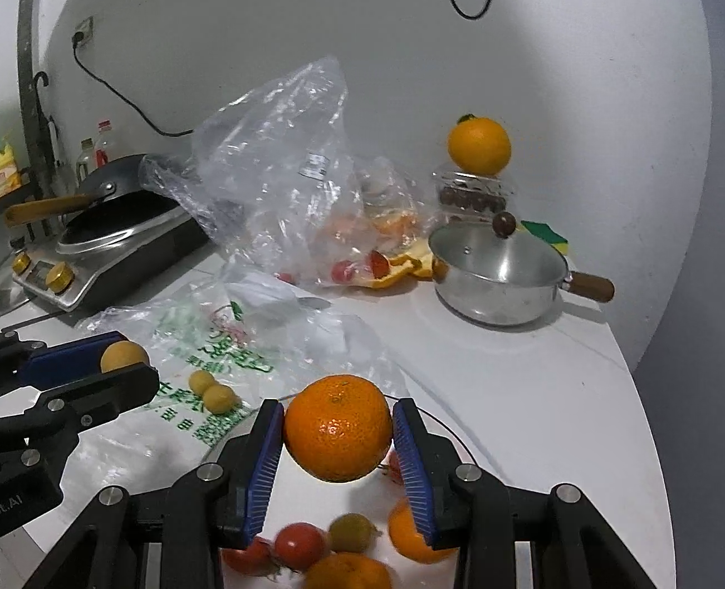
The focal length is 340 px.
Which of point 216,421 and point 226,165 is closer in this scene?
point 216,421

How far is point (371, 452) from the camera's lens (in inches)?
4.09

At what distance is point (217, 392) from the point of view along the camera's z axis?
25.0 cm

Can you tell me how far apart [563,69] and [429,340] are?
53.7 centimetres

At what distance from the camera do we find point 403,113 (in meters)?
0.553

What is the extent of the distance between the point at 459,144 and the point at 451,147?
1.9cm

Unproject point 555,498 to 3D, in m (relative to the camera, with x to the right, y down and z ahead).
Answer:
(0.047, 0.047, 0.061)

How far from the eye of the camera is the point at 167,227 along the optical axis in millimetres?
423

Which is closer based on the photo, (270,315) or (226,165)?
(270,315)

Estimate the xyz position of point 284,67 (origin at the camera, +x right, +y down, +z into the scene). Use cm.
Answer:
(-14.1, -44.4, 54.8)

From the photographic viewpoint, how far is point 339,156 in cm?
38.4

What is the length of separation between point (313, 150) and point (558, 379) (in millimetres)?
361

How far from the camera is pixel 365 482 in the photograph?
0.201m

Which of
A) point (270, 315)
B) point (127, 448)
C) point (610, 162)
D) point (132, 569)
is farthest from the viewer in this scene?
point (610, 162)

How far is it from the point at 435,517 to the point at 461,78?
62.5 cm

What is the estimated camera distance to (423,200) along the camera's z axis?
1.654 feet

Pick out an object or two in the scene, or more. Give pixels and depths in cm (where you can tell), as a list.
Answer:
- crumpled clear bag [282, 176]
- lidded pot [499, 276]
- table [538, 377]: 29.1 cm
- flat printed bag [209, 343]: 32.8 cm
- cooker [120, 254]: 34.8 cm
- round plate [454, 443]

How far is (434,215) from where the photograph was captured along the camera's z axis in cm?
48.2
